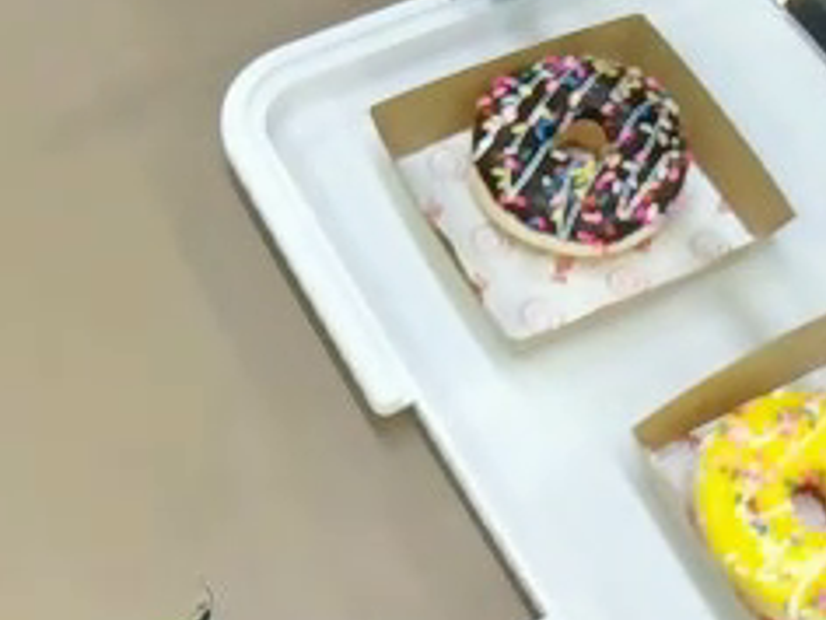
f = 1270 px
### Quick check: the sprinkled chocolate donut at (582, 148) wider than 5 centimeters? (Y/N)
Y.

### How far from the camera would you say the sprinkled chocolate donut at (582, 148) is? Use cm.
52.9 centimeters.

